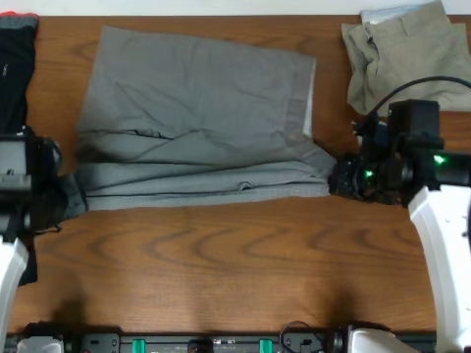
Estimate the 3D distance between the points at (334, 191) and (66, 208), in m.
0.410
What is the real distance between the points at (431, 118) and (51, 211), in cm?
51.9
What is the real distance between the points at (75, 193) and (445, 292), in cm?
48.8
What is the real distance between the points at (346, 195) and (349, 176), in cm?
3.1
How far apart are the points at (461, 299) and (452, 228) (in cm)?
7.6
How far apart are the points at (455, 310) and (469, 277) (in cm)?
3.6
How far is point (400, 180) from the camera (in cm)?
53.0
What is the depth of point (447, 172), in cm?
50.3
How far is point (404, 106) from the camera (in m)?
0.595
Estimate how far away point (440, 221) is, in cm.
47.6
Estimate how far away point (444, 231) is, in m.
0.469
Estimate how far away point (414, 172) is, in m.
0.519
